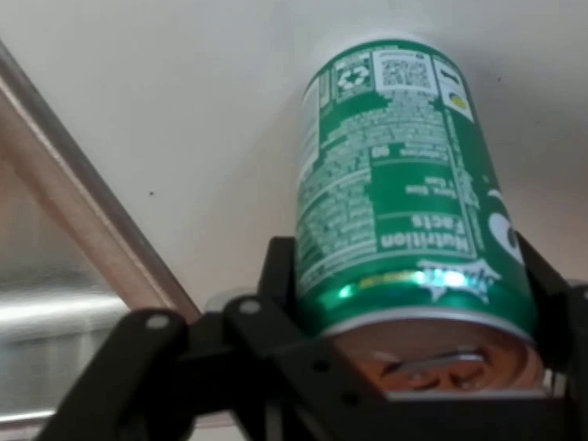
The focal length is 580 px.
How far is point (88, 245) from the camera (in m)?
0.261
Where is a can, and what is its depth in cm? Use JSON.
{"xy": [413, 290], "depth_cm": 11.5}
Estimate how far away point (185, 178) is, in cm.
22.9
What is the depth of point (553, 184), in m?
0.220
